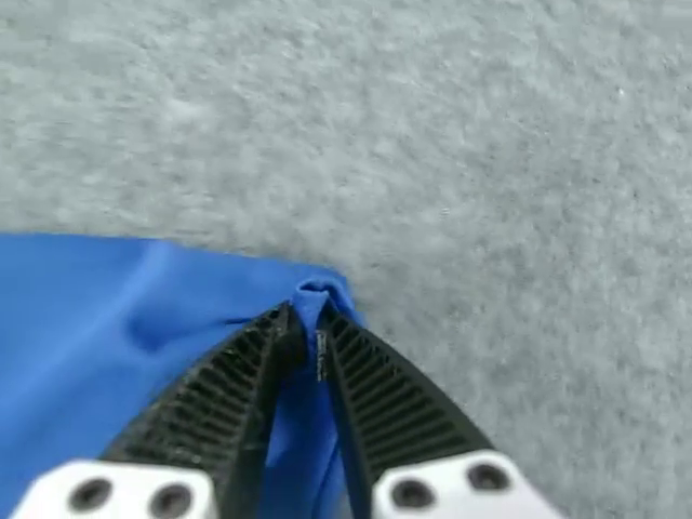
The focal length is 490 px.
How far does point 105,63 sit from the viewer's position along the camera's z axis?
16.2cm

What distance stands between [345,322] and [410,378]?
0.099 feet

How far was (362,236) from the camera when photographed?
16.9cm

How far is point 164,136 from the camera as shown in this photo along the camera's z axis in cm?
16.1

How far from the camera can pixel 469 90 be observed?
189 millimetres

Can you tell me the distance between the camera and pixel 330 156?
0.172 m

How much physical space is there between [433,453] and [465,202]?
0.114m

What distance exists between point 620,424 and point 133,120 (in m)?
0.199

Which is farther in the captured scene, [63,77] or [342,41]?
[342,41]

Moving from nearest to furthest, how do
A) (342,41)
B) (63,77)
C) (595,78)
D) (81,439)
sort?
(81,439), (63,77), (342,41), (595,78)

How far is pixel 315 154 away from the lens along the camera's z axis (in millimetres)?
171

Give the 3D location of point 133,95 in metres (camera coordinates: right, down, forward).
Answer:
(-0.068, -0.051, 0.161)

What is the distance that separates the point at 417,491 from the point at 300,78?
14.2 centimetres

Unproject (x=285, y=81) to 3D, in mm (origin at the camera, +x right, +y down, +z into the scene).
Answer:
(-19, -60, 173)

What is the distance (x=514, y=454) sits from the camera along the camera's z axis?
0.549ft

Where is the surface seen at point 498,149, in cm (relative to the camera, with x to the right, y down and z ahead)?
(6.0, -3.9, 18.8)

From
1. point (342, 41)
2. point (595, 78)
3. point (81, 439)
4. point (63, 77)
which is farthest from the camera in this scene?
point (595, 78)

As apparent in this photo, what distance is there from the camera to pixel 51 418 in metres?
0.126

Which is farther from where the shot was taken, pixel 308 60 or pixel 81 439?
pixel 308 60

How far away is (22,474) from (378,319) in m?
0.108

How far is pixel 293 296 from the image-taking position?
0.462 feet

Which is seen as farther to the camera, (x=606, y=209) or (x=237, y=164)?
(x=606, y=209)

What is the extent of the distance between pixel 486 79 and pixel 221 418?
6.33 inches
